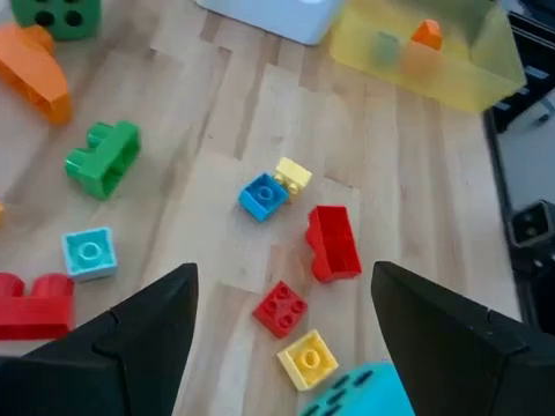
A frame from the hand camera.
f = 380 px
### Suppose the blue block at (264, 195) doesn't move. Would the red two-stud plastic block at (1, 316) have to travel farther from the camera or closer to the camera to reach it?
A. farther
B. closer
A

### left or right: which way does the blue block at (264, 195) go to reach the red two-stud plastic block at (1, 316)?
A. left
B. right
A

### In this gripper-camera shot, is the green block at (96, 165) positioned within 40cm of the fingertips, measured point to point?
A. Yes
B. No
A

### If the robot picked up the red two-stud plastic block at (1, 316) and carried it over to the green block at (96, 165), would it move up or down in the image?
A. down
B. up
B

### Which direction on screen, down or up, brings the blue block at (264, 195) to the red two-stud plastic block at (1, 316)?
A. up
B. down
B

